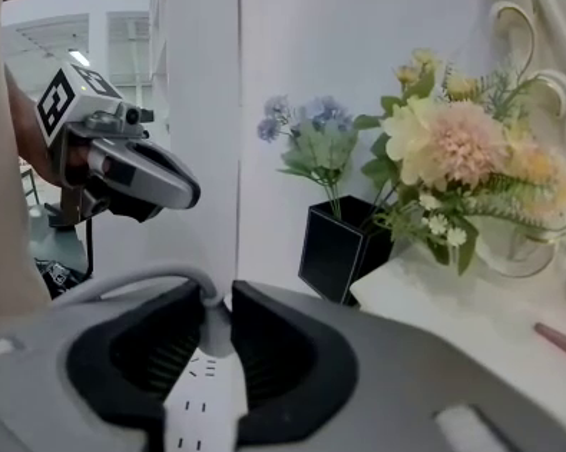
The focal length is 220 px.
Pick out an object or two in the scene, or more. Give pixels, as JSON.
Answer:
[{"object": "white power strip", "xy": [195, 412]}]

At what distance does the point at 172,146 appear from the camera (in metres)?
0.629

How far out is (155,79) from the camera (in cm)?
100.2

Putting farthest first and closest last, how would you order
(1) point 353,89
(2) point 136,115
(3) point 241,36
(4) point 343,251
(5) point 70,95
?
1. (3) point 241,36
2. (1) point 353,89
3. (4) point 343,251
4. (2) point 136,115
5. (5) point 70,95

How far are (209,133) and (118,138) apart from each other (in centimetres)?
58.7

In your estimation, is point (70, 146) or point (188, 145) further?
point (188, 145)

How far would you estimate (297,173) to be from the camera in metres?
0.340

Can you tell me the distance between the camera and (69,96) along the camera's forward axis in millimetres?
101

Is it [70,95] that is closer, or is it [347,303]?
[70,95]

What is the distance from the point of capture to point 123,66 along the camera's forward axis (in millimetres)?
2125

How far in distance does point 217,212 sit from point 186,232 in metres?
0.149

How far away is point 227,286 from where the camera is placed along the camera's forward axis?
1102 mm

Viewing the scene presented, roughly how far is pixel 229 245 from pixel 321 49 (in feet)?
2.719

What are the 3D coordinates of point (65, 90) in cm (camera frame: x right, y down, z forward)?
(-18.5, -11.1, 9.9)

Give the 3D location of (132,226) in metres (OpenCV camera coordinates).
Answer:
(-0.544, 0.026, 0.676)

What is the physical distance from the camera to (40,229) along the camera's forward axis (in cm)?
145.2

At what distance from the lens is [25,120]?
0.328 feet

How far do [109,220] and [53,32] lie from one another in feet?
12.002
